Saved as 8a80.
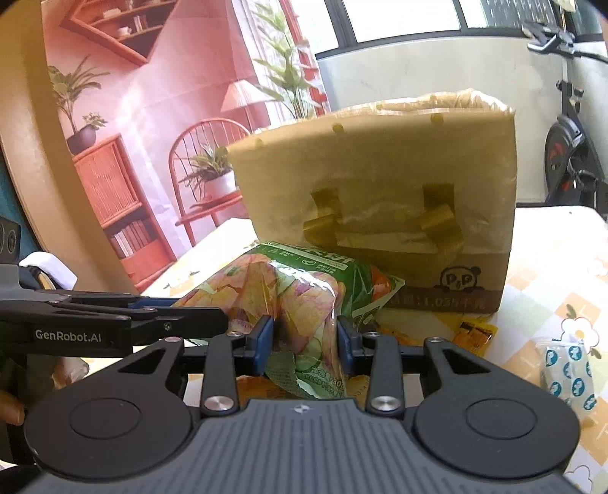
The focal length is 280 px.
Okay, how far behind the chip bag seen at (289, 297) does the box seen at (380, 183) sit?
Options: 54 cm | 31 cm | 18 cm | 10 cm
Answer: 10 cm
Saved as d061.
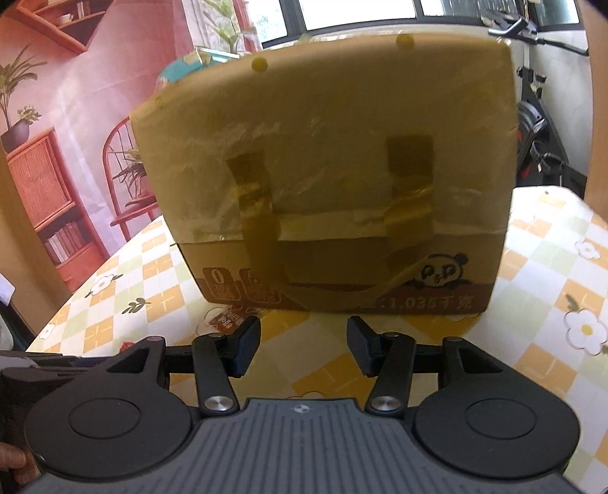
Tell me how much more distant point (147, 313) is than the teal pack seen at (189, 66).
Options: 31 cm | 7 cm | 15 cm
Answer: 15 cm
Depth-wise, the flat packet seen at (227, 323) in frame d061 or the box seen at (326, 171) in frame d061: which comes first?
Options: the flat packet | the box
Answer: the box
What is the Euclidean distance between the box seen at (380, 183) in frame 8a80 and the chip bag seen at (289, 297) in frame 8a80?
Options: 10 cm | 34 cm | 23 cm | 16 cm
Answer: 16 cm
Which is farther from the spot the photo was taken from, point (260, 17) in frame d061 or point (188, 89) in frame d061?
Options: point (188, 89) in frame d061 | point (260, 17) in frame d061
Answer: point (260, 17) in frame d061
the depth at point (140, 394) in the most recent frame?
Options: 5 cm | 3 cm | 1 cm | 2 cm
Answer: 5 cm
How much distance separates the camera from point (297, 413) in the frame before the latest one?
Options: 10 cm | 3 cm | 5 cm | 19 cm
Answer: 5 cm
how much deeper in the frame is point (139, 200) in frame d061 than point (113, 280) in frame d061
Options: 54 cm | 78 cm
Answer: 54 cm
